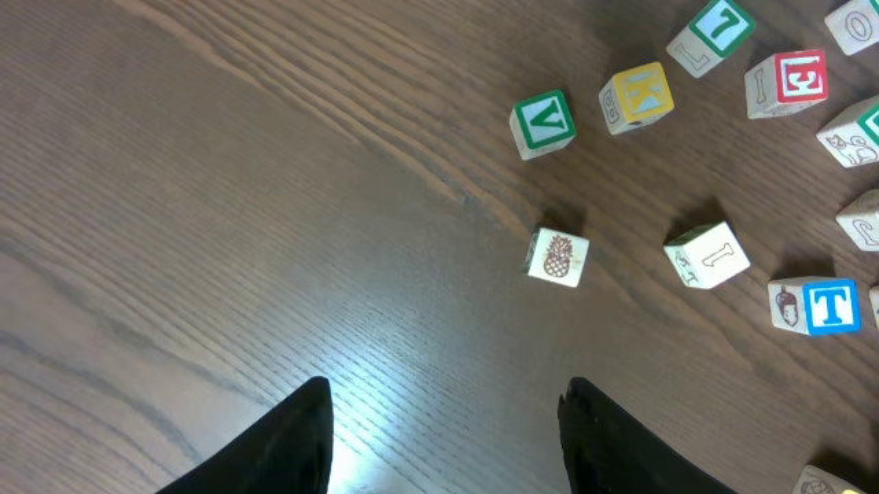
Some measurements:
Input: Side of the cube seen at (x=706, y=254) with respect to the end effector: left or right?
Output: Right.
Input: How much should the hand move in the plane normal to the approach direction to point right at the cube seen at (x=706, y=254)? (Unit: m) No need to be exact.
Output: 0.16 m right; 0.05 m down.
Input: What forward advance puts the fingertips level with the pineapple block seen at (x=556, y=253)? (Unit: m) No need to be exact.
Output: 0.17 m.
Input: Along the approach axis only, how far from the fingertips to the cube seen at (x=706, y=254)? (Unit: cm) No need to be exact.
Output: 16 cm.
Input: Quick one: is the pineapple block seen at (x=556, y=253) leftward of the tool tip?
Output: No.
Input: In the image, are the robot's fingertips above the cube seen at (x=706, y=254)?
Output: No.
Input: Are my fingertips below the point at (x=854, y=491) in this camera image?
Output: No.
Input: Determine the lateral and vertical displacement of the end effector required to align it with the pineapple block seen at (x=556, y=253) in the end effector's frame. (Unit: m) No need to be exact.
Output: 0.07 m right; 0.05 m down.
